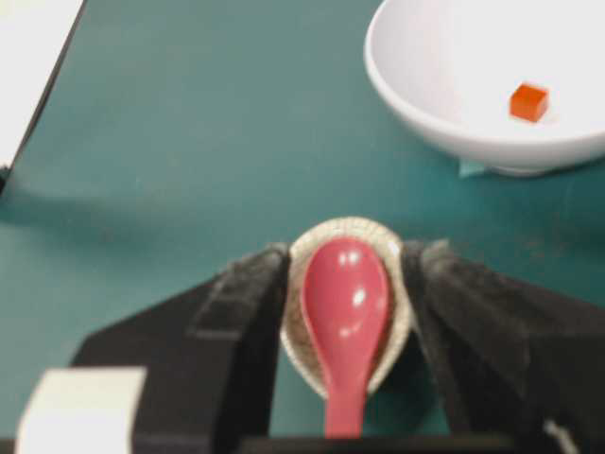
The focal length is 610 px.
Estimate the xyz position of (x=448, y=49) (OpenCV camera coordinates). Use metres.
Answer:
(0.085, -0.106, 0.348)

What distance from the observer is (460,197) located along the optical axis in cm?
31.7

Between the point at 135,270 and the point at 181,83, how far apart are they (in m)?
0.159

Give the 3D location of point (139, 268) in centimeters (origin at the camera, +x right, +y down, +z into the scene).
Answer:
(-8.8, 1.8, 33.9)

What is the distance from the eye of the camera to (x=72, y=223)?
37.4 cm

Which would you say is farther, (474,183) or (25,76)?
(25,76)

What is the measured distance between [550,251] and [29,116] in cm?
36.6

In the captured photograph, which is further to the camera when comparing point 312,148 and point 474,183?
point 312,148

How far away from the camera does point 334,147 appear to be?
14.23 inches

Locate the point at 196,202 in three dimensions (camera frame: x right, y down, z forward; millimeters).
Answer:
(-60, -19, 360)

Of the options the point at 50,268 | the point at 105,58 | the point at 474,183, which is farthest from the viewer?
the point at 105,58

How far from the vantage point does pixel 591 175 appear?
307 mm

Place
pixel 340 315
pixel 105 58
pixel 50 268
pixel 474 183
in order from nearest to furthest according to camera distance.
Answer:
pixel 340 315
pixel 474 183
pixel 50 268
pixel 105 58

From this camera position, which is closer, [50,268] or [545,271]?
[545,271]

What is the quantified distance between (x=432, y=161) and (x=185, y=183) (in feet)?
0.481

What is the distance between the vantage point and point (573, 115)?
12.40 inches

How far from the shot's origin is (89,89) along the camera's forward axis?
45.6cm

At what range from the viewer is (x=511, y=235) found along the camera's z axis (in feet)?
0.970

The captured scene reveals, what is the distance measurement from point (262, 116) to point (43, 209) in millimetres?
151

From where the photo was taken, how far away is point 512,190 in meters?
0.312

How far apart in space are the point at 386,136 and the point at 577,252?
125 mm

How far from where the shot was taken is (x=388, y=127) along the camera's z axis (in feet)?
1.184

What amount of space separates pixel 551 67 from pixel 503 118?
45mm
